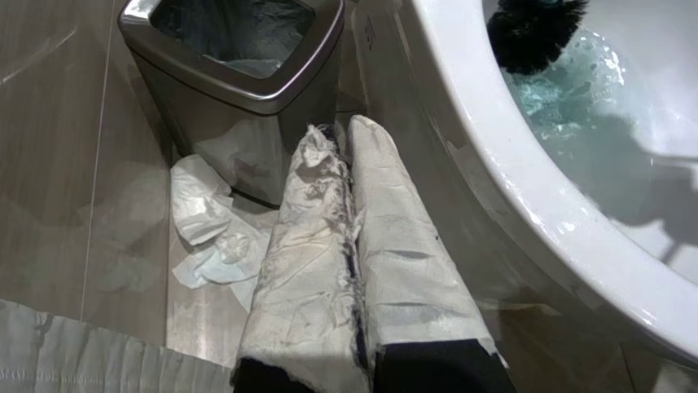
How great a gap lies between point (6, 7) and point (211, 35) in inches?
14.07

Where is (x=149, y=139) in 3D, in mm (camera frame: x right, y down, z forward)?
(-271, -78, 697)

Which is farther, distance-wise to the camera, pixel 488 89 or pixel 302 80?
pixel 302 80

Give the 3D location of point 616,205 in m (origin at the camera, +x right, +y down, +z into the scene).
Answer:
(0.263, 0.007, 0.551)

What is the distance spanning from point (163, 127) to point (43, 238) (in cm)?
42.2

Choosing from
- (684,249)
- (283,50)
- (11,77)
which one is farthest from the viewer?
(283,50)

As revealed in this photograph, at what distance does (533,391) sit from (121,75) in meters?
0.644

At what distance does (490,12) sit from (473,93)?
159 mm

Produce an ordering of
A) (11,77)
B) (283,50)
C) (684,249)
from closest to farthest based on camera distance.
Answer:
(11,77) < (684,249) < (283,50)

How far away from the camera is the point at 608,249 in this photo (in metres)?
0.358

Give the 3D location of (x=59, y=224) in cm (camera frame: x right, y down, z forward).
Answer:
(-22.9, 2.2, 39.9)

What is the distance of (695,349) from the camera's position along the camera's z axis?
13.38 inches

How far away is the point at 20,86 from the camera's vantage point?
0.348m

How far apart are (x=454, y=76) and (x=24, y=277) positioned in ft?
1.111

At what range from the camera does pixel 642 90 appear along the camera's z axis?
58.6cm

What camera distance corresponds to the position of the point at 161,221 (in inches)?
28.09

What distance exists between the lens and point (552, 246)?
35.6 cm

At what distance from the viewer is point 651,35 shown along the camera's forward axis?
573 millimetres

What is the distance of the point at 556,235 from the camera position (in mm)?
358

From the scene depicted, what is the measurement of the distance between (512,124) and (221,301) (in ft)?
1.564

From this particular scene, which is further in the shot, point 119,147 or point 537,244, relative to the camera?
point 119,147

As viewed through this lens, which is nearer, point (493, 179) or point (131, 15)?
point (493, 179)

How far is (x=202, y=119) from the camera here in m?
0.613
